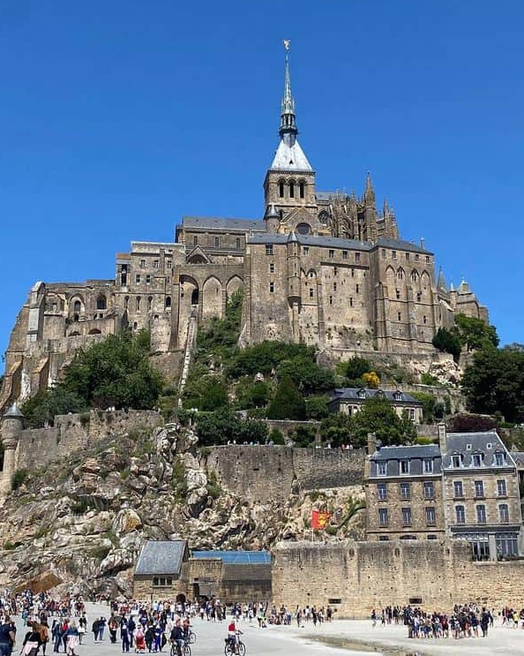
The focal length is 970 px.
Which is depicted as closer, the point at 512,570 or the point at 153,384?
the point at 512,570

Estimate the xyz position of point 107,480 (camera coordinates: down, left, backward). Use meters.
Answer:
(9.51, 9.67, -61.26)

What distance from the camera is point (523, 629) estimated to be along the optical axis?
44.6 metres

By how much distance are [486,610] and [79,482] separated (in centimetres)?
2621

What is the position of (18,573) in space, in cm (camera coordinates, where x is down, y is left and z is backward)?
(1379, 1376, -5578)

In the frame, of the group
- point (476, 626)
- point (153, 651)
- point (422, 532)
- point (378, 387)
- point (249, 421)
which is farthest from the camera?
point (378, 387)

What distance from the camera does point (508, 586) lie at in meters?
49.1

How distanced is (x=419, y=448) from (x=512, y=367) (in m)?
24.0

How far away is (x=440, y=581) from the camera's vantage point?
1962 inches

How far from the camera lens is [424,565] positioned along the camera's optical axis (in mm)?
50019

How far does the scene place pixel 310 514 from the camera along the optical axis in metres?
59.8

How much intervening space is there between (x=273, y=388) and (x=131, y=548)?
23.9 meters

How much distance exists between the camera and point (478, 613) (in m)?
48.2

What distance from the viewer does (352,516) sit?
58423 mm

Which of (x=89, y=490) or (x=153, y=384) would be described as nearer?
(x=89, y=490)

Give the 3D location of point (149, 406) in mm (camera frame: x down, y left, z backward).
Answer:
(6150, 8811, -76368)

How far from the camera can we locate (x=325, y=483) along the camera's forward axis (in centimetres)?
6205

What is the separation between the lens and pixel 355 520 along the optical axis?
5812cm

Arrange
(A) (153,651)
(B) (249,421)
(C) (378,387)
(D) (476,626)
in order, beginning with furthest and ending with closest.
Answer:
(C) (378,387), (B) (249,421), (D) (476,626), (A) (153,651)

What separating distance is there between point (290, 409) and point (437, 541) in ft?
77.0

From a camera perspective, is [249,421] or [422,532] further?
[249,421]

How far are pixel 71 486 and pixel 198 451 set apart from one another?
8458 millimetres

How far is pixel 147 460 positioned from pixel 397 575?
19.3 meters
